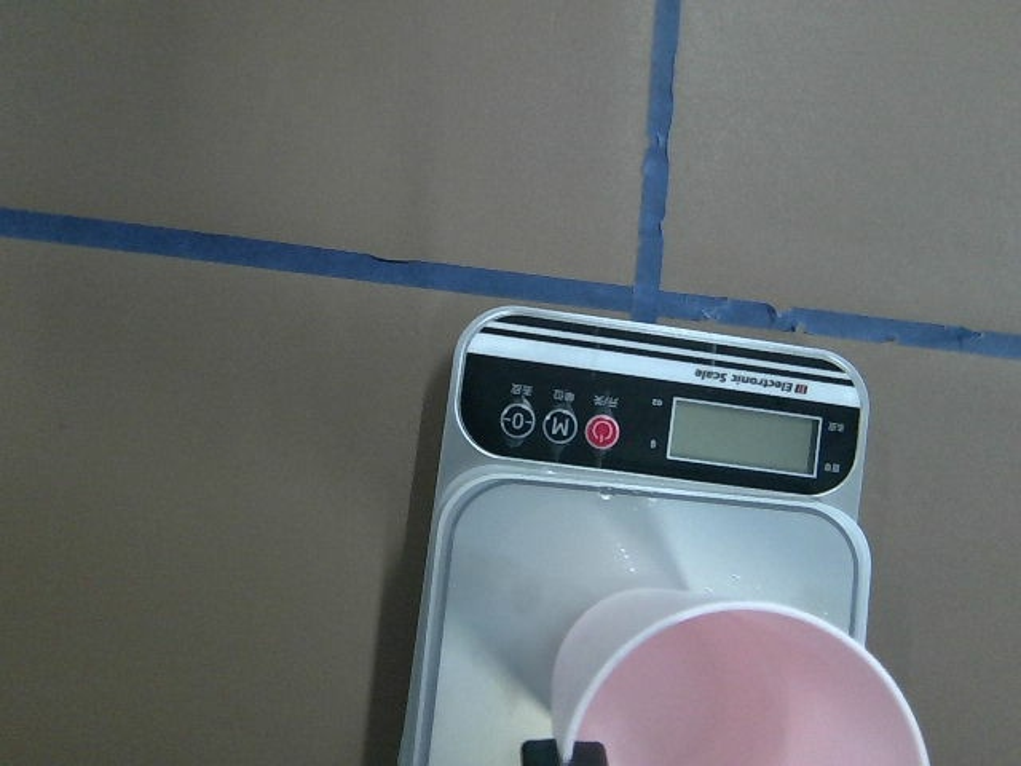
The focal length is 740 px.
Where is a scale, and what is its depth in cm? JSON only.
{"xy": [622, 455], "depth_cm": 25.4}
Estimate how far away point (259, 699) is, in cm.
25.8
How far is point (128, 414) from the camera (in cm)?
25.6
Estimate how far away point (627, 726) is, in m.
0.238
